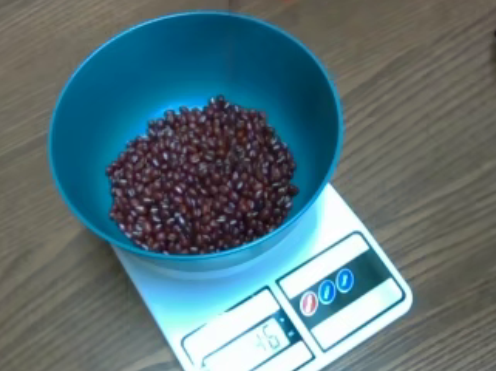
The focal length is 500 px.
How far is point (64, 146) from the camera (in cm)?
29.3
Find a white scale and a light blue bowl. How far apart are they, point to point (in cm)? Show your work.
White scale: pixel (268, 330), depth ≈ 32.2 cm
Light blue bowl: pixel (193, 129), depth ≈ 34.4 cm
Offset across the image ≈ 14.3 cm
Depth offset = 34.4 − 32.2 = 2.2 cm
Total distance = √(offset across the image² + depth offset²) = √(14.3² + 2.2²) = 14.5 cm
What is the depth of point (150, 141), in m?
0.343
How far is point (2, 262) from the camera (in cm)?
37.3
